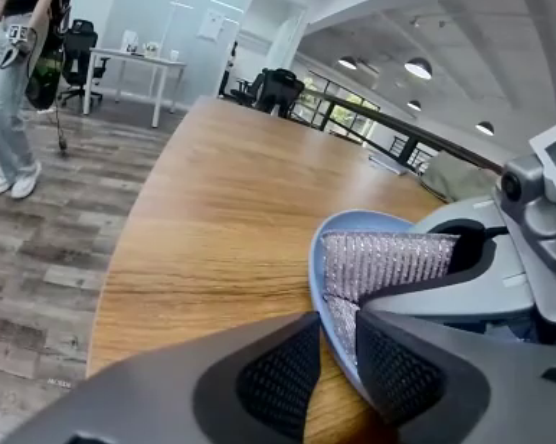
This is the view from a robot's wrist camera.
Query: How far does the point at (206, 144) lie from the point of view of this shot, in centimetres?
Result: 35.4
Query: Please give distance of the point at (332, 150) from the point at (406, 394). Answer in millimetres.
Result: 628
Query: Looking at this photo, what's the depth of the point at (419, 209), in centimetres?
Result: 41.9
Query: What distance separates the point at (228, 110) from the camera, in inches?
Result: 24.9
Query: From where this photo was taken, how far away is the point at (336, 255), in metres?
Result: 0.134
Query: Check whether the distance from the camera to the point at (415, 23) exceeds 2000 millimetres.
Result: yep
